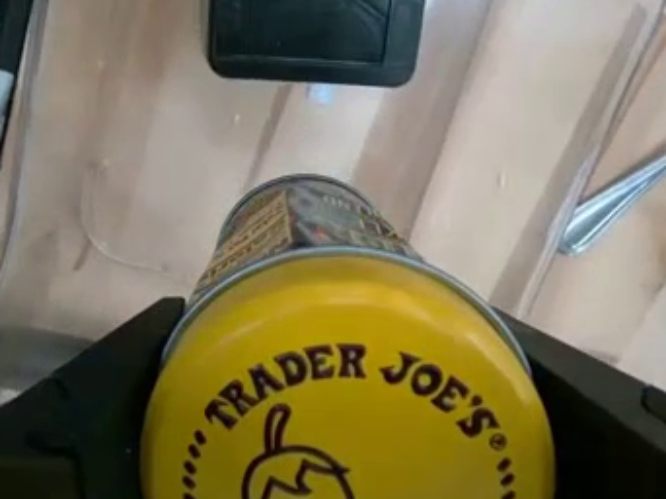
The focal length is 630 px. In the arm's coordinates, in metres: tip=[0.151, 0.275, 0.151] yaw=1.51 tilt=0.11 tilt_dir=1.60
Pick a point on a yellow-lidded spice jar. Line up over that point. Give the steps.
Yellow-lidded spice jar: at (347, 379)
Going straight down, the gripper lands at: (328, 329)
Error right in the image ≈ -0.006 m (measured parallel to the ground, though from here the point appears right of the landing spot)
Error up in the image ≈ 0.016 m (measured parallel to the ground, though from here the point appears below the landing spot)
Image right, in the arm's axes = (cos(yaw), sin(yaw)) = (cos(1.51), sin(1.51)) = (0.061, 0.998)
Image up, in the arm's axes = (-sin(yaw), cos(yaw)) = (-0.998, 0.061)
Move = error right × image right + error up × image up = -0.006 × (0.061, 0.998) + 0.016 × (-0.998, 0.061) = (-0.016, -0.005) m
New position = tip + move = (0.151, 0.275) + (-0.016, -0.005) = (0.135, 0.270) m
Distance to move = √((-0.016)² + (-0.005)²) = 0.017 m
Lined up already (within 0.02 m)? 0.017 < 0.02, so yes
